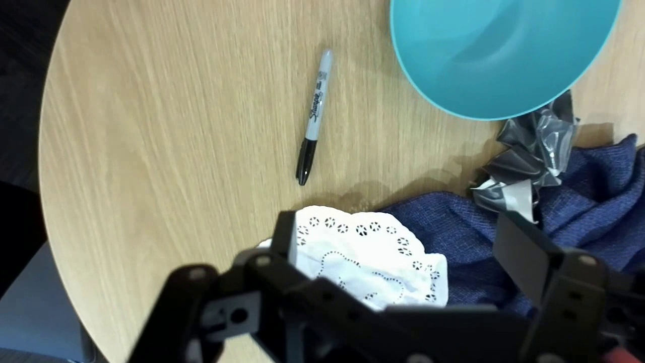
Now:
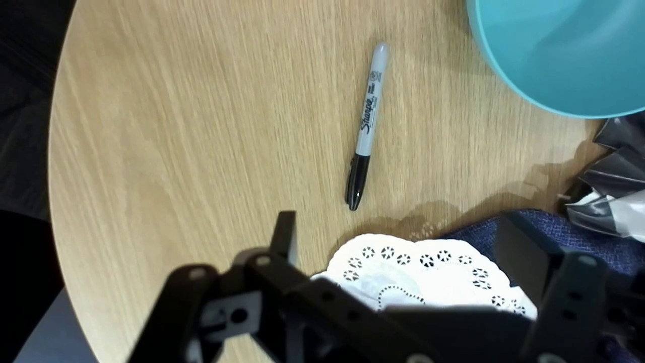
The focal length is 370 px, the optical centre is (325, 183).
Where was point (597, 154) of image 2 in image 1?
[499, 150]
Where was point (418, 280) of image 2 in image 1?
[354, 246]
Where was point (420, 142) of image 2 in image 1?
[358, 132]
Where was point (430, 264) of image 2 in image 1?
[364, 233]
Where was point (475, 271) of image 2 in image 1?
[399, 240]
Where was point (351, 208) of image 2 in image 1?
[301, 184]
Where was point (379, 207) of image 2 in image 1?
[324, 184]
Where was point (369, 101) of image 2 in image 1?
[316, 95]
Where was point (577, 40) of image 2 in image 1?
[483, 58]
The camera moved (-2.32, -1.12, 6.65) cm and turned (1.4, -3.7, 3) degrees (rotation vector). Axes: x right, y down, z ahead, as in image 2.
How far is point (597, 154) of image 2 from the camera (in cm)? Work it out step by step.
In image 1: (499, 150)
Lens distortion: small
Corrected for the turn = (499, 150) rotated by (-1.4, 3.7, -3) degrees = (527, 148)
Disparity in x = 527 − 597 = -70 px
Pixels from centre = 527 − 325 = 202 px
Depth = (focal length × move right − pixels from centre × move ahead) / disparity = (370 × (-2.32) − 202 × 6.65) / (-70) = (-858.4 − 1343.3) / (-70) = -2201.7 / (-70) = 31.5 cm
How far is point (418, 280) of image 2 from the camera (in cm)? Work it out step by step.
In image 1: (354, 246)
Lens distortion: small
Corrected for the turn = (354, 246) rotated by (-1.4, 3.7, -3) degrees = (382, 254)
Disparity in x = 382 − 418 = -36 px
Pixels from centre = 382 − 325 = 57 px
Depth = (focal length × move right − pixels from centre × move ahead) / disparity = (370 × (-2.32) − 57 × 6.65) / (-36) = (-858.4 − 379.05) / (-36) = -1237.45 / (-36) = 34.4 cm
